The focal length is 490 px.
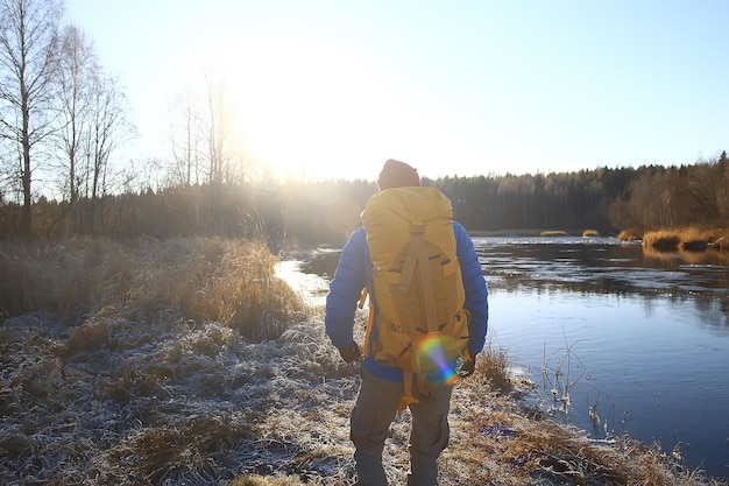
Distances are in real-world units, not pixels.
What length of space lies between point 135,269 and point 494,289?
389 inches

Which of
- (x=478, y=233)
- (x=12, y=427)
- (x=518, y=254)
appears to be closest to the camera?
(x=12, y=427)

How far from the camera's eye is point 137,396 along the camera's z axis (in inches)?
173

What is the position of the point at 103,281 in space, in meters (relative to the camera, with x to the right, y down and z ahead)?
(-4.15, 0.61, 7.70)

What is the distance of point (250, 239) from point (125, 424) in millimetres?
9892

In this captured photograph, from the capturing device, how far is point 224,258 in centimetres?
1020

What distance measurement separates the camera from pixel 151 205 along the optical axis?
19.9 metres

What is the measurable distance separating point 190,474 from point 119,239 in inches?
596

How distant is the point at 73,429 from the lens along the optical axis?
12.0ft

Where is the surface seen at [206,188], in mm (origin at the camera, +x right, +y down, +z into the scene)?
(-8780, -3046, 27000)

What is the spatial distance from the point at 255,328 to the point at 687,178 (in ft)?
159

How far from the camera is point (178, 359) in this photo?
5.19 m

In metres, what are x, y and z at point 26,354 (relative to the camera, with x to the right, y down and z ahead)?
(-3.39, 1.12, 4.86)

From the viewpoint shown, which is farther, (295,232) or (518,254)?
(295,232)

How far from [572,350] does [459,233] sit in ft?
20.3

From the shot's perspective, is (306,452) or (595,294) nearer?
(306,452)

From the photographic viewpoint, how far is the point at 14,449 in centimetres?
330

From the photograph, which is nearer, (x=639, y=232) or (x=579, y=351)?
(x=579, y=351)

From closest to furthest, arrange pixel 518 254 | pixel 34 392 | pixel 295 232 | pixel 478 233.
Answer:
pixel 34 392 → pixel 518 254 → pixel 295 232 → pixel 478 233

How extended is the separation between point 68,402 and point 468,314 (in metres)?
3.55

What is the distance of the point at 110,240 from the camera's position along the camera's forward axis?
14219 mm

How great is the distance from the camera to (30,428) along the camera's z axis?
3.58 meters

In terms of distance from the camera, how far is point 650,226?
4572cm
